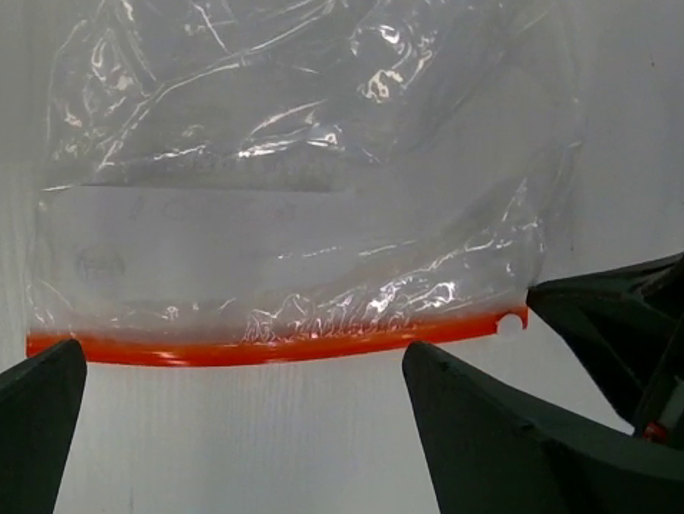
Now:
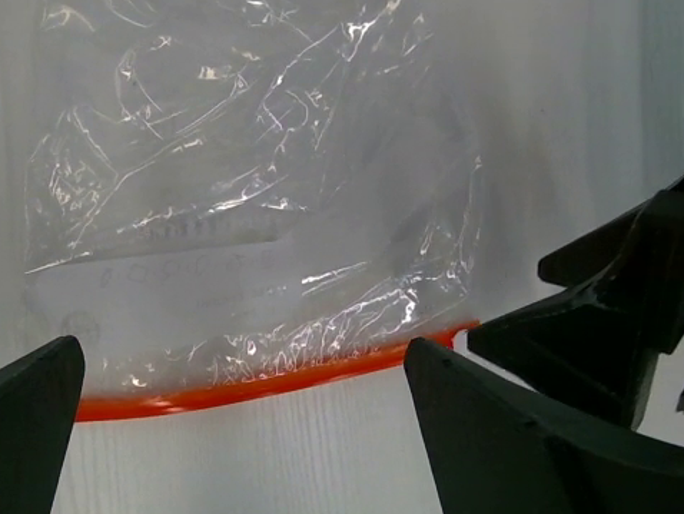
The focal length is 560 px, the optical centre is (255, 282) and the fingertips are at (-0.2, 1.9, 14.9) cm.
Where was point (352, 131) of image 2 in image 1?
[448, 78]
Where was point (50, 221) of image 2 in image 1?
[76, 130]
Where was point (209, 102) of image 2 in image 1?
[292, 15]
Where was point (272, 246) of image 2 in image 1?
[330, 199]
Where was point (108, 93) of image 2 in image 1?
out of view
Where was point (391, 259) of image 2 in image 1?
[457, 231]
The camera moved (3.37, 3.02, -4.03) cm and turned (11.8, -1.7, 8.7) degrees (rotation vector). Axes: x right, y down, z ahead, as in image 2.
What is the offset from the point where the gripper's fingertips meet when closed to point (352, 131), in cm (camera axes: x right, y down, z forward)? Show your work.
In image 1: (448, 78)
Lens distortion: small
With the camera's turn undone = (448, 78) rotated by (-11.8, 1.7, -8.7) degrees = (432, 173)
Shift in x = 432 - 352 = 80 px
Pixels from centre = 432 - 255 = 177 px
Depth = (focal length · move right - pixels from centre · move ahead) / shift = (560 · 3.37 - 177 · (-4.03)) / 80 = (1887.2 - (-713.31)) / 80 = 2600.51 / 80 = 32.5 cm
Right of the camera ≈ 5.7 cm
Down from the camera ≈ -8.9 cm
From the fingertips = (right, down, depth) - fingertips = (5.7, -8.9, 32.5) - (-0.2, 1.9, 14.9) = (5.9, -10.8, 17.6) cm
Between the fingers? no
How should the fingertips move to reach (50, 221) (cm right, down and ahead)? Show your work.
In image 1: (76, 130)
Lens distortion: small
With the camera's turn undone = (76, 130) rotated by (-11.8, 1.7, -8.7) degrees = (87, 275)
Shift in y = 275 - 221 = 54 px
Pixels from centre = 275 - 282 = -7 px
Depth = (focal length · move down - pixels from centre · move ahead) / shift = (560 · 3.02 - (-7) · (-4.03)) / 54 = (1691.2 - 28.21) / 54 = 1662.99 / 54 = 30.8 cm
Right of the camera = (x - centre x) · depth / focal length = (50 - 255) · 30.8 / 560 = -11.3 cm
Down from the camera = (y - centre y) · depth / focal length = (221 - 282) · 30.8 / 560 = -3.4 cm
From the fingertips = (right, down, depth) - fingertips = (-11.3, -3.4, 30.8) - (-0.2, 1.9, 14.9) = (-11.1, -5.3, 15.9) cm
Between the fingers? no
